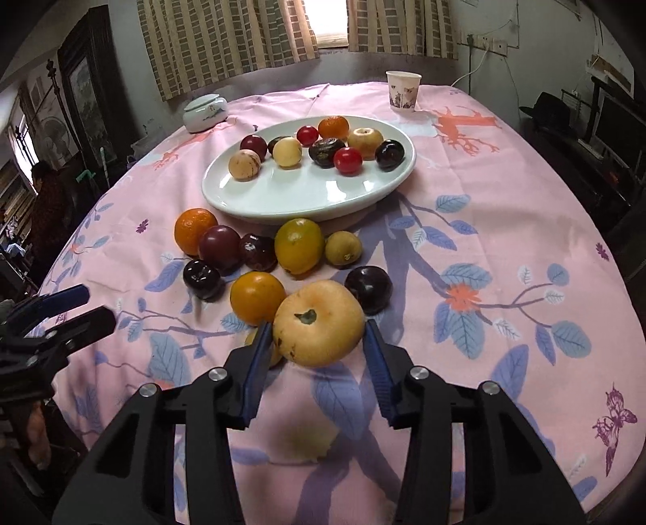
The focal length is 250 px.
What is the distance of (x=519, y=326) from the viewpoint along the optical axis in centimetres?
12.9

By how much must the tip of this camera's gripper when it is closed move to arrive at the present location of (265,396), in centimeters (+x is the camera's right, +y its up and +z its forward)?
(-3.5, -4.5, 0.6)

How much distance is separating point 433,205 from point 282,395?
20.9cm

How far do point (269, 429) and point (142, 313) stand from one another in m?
0.164

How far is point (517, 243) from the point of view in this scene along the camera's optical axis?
0.570 ft

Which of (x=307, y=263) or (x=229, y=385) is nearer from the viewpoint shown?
(x=229, y=385)

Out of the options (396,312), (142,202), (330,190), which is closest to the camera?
(396,312)

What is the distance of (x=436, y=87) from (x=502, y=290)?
0.677m

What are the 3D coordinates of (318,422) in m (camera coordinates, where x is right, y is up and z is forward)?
(-0.001, -0.091, 0.123)

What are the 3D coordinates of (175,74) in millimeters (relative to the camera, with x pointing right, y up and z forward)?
(-787, 1032, 874)

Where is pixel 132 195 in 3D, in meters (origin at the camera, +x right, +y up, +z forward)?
(-0.369, 0.135, 0.372)

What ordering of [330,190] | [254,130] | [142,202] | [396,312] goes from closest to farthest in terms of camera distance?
[396,312] → [330,190] → [142,202] → [254,130]

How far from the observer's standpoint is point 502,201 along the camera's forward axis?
0.203m

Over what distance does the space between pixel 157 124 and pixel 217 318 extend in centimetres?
171.6

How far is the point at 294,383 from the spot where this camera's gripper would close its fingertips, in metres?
0.043

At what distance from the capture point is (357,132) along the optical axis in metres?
0.277

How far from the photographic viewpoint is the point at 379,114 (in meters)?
0.408

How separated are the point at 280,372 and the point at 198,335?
0.236 feet

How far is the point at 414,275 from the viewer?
17.9 cm

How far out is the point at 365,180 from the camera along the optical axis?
0.843 feet

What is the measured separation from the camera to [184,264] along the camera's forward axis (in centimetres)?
22.2

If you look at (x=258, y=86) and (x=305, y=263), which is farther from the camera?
(x=258, y=86)

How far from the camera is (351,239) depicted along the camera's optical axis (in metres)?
0.184

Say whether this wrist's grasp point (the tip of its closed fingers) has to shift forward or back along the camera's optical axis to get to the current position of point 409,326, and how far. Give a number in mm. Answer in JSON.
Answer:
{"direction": "forward", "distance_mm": 24}

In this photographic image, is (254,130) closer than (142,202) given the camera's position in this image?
No

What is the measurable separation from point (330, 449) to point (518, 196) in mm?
294

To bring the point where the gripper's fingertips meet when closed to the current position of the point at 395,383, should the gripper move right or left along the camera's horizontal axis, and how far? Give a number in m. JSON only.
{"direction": "right", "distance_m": 0.024}
